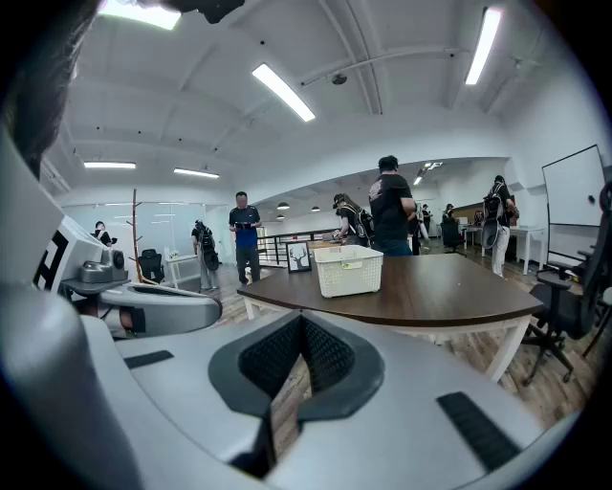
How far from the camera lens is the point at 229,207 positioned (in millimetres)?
4935

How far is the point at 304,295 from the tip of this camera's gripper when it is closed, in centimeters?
50.5

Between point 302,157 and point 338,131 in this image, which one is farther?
point 302,157

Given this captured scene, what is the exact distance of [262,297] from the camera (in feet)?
1.99

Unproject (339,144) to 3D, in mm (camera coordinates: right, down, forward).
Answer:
(830, -2211, 2867)

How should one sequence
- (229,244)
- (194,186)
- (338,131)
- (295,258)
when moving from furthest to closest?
(229,244) → (194,186) → (338,131) → (295,258)

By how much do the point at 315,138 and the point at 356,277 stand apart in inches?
146.91

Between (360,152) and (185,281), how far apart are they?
219.36 inches

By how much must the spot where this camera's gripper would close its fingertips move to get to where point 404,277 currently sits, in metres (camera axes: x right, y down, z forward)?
(0.485, 0.116, 0.490)

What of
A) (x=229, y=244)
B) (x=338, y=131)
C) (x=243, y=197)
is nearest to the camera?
(x=243, y=197)

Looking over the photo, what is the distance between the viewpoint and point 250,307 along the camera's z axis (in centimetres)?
69.9

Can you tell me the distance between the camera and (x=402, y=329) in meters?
0.32

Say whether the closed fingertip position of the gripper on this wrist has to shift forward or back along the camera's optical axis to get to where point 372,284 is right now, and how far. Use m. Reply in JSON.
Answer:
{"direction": "forward", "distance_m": 0.396}

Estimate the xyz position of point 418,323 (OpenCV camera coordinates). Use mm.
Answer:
(311, 223, 299)

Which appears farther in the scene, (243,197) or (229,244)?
(229,244)

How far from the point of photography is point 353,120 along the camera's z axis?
102.49 inches

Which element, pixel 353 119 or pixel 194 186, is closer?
pixel 353 119

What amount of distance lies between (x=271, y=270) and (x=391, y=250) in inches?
132.12

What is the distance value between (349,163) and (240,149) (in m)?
3.15

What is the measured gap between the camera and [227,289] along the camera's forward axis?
9.096 feet

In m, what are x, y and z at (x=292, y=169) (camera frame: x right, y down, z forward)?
(-0.295, -1.891, 3.580)

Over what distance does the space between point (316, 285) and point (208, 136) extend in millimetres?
4357

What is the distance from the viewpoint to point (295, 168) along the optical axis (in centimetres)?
352.1

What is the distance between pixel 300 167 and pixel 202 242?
2.95m

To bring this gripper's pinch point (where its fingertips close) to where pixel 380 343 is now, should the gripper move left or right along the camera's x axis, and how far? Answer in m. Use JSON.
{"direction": "right", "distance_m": 0.046}

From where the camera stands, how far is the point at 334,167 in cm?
303.5

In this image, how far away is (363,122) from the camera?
2.51 meters
